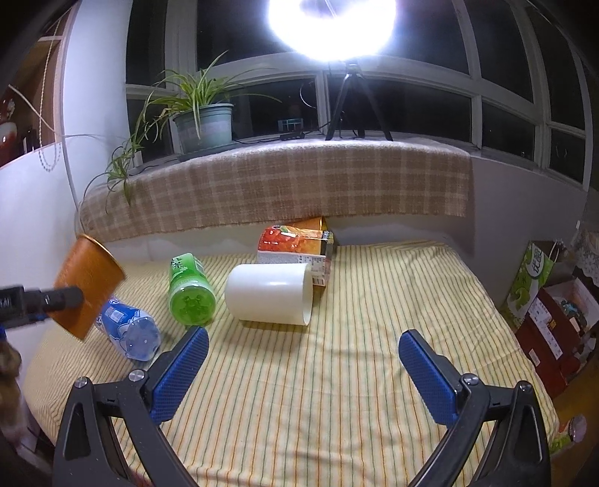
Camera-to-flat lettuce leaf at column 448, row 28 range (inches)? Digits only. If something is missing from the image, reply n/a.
n/a

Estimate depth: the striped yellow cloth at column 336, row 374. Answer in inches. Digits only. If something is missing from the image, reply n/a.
8.4

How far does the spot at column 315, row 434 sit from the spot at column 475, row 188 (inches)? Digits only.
19.5

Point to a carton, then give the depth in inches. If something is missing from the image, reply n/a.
column 295, row 249, 11.7 in

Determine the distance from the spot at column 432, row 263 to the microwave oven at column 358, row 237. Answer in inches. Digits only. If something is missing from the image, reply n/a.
n/a

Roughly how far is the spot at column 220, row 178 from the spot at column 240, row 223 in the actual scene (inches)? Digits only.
3.7

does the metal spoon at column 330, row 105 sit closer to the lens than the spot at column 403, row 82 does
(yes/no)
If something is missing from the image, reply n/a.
n/a

